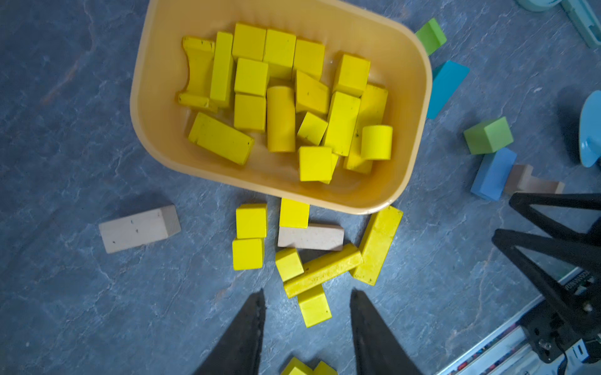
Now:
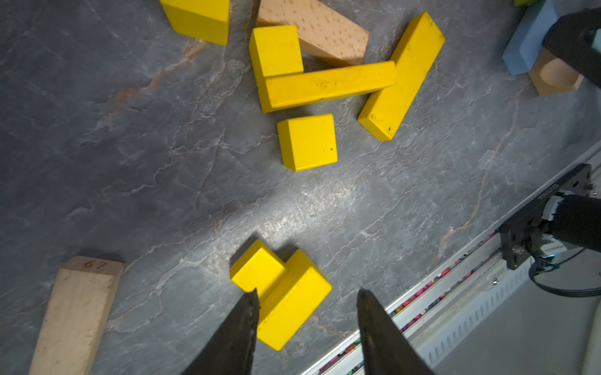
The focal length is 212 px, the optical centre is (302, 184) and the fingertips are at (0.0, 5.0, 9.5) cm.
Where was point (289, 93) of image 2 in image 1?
[296, 289]
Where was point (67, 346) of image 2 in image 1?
out of view
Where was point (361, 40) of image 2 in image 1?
[339, 236]
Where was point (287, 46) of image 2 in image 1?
[293, 263]
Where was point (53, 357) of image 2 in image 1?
out of view
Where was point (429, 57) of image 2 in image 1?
[393, 227]
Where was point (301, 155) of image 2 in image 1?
[308, 318]
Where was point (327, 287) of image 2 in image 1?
out of view
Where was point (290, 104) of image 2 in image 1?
[298, 293]
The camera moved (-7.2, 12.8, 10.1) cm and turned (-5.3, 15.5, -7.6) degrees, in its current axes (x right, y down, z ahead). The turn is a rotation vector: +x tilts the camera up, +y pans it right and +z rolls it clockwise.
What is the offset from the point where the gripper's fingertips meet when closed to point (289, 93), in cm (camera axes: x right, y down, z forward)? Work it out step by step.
In image 1: (296, 289)
Lens distortion: small, but non-square pixels can throw off triangulation
Depth ~ 12.4 cm
Right of the camera ~ -0.8 cm
Down from the camera ~ -5.0 cm
From the fingertips = (right, down, depth) - fingertips = (-0.8, -5.0, 12.4) - (0.0, 5.0, 9.5) = (-0.8, -10.0, 2.9) cm
Would closing now pinch that exact spot? no
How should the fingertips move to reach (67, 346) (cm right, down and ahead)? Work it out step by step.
In image 1: out of view, so can't triangulate
Depth ~ 12.2 cm
Right of the camera ~ -13.7 cm
Down from the camera ~ 8.8 cm
From the fingertips = (right, down, depth) - fingertips = (-13.7, 8.8, 12.2) - (0.0, 5.0, 9.5) = (-13.7, 3.8, 2.7) cm
Would closing now pinch that exact spot? no
